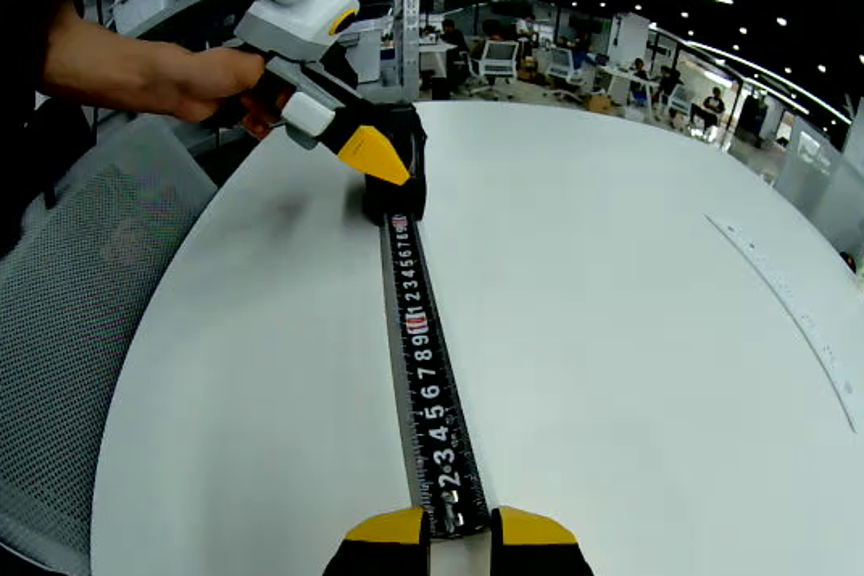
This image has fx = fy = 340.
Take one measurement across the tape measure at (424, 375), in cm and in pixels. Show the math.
True span ≈ 2.6 cm
Endpoints: (395, 383), (449, 369)
Span in pixels = √((449 - 395)² + (383 - 369)²) = 56 px
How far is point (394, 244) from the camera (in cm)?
21.0
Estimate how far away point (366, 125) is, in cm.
20.7
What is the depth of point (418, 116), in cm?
21.2
